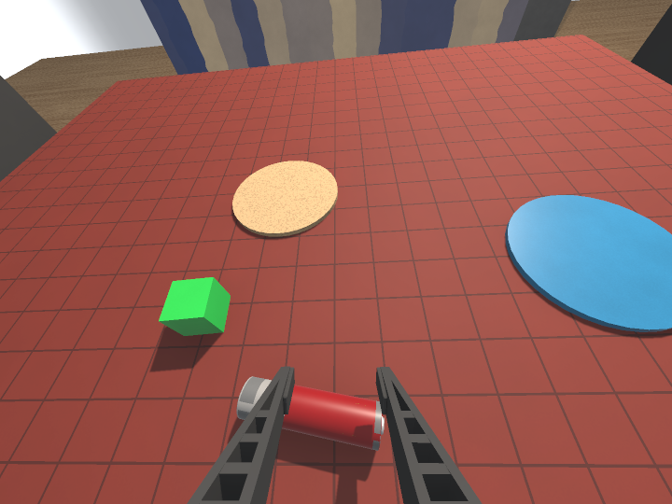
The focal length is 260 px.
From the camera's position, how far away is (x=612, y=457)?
11.0cm

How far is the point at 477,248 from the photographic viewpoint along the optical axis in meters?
0.176

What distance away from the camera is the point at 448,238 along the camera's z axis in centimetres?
18.3

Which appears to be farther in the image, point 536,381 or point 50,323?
point 50,323

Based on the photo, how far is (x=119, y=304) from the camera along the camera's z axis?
0.571 feet

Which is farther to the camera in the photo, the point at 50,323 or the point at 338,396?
the point at 50,323

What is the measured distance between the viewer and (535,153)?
229 millimetres

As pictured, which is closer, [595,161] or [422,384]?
[422,384]

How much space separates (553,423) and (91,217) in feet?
1.153

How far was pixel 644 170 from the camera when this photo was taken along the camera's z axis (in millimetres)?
206

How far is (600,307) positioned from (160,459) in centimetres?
23.9

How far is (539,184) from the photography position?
0.678ft

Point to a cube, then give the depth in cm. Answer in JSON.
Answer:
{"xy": [196, 307], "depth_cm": 14.0}

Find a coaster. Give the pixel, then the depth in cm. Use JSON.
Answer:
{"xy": [285, 198], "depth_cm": 21.6}

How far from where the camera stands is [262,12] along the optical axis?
1.671ft

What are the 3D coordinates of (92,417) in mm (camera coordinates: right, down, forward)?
(-127, 86, 135)

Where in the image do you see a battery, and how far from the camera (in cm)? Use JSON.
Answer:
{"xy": [323, 413], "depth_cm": 11.2}

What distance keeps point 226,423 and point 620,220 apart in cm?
27.2

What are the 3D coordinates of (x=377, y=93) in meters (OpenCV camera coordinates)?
(0.051, -0.196, 0.320)

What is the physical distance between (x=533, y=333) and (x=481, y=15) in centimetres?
65.9
